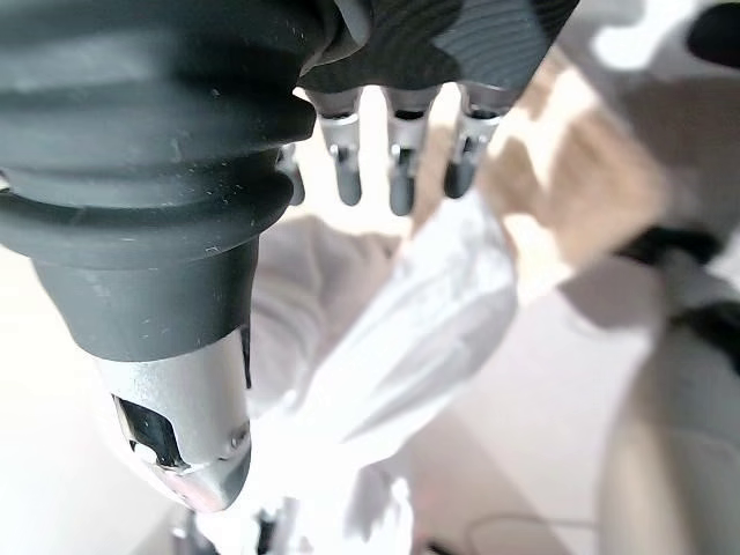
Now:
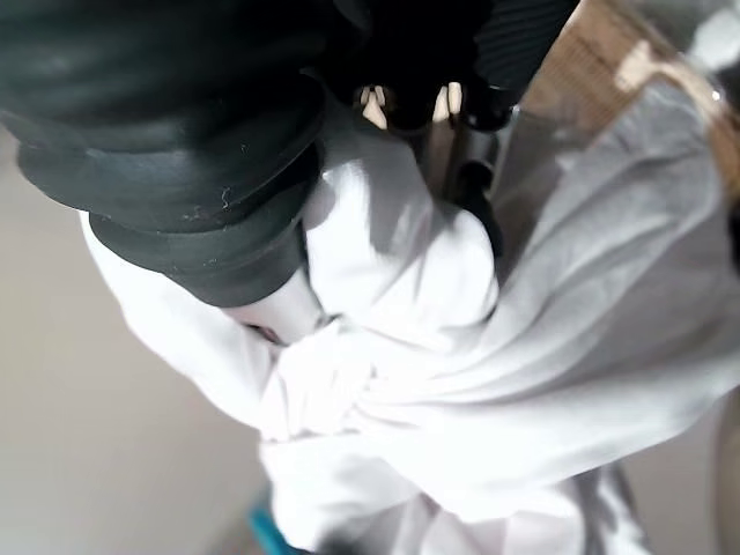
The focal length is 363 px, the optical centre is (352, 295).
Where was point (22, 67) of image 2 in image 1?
on the gripper
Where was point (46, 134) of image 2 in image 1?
on the gripper
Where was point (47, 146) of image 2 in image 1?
on the gripper
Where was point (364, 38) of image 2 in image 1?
on the gripper
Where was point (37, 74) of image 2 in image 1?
on the gripper
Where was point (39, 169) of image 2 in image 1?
on the gripper
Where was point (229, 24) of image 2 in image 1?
on the gripper
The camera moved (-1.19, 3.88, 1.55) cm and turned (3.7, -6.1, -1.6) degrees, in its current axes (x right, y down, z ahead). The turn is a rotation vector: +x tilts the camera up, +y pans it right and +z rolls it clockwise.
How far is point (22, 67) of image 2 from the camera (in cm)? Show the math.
Same point in image 1: it moves with the camera, so can't triangulate
Estimated depth: about 4.0 cm
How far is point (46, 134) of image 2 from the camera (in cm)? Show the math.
Same point in image 1: it moves with the camera, so can't triangulate
Estimated depth: about 5.4 cm
